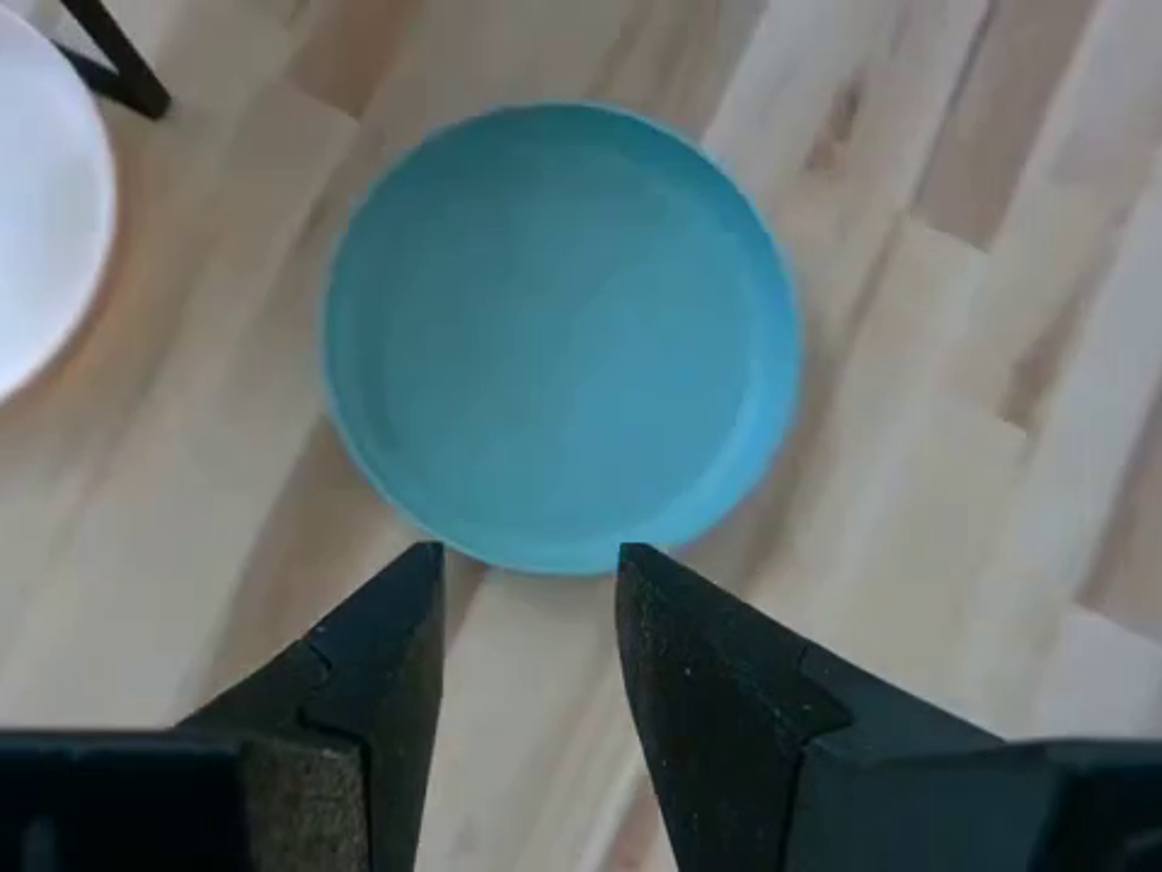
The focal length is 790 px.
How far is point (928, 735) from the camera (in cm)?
5.9
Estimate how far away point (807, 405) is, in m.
0.324
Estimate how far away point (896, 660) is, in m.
0.314
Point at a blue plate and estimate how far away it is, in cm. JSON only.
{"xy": [565, 318], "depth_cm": 32.2}
